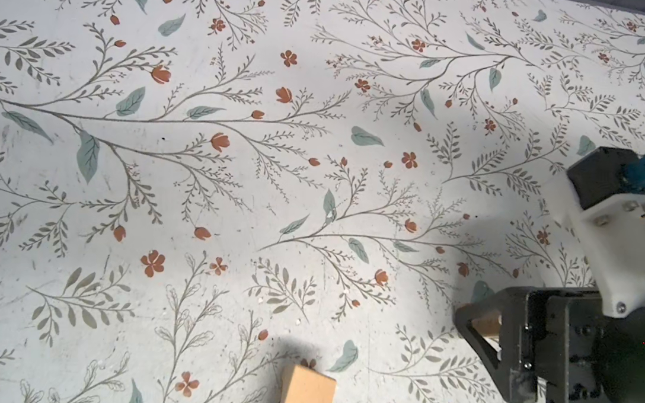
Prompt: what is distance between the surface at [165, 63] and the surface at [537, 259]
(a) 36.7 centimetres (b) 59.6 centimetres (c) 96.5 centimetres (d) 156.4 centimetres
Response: (a) 36.7 centimetres

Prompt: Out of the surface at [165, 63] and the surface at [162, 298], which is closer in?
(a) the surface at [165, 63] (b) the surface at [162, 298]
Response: (b) the surface at [162, 298]

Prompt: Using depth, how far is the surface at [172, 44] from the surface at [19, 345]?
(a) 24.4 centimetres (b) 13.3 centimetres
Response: (a) 24.4 centimetres

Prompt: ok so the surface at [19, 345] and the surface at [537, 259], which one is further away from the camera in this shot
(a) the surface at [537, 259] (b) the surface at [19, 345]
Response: (a) the surface at [537, 259]

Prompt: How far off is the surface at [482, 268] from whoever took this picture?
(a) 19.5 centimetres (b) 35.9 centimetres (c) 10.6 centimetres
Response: (b) 35.9 centimetres

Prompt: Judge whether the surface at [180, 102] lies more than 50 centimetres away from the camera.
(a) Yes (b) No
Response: (b) No

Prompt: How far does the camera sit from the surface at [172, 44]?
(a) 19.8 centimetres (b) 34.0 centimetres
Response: (b) 34.0 centimetres

